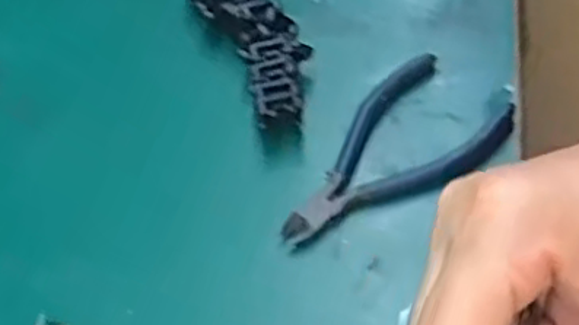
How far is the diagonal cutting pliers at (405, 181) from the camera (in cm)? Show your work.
Edge pixels: (281, 230), (515, 104)
Physical span across the line of sight ≈ 12.1 cm
Span in pixels = sqrt((515 - 281)^2 + (230 - 104)^2) = 266 px
Focal length ≈ 840 px
Depth = focal length * physical span / span in pixels = 840 * 12.1 / 266 = 38.2 cm
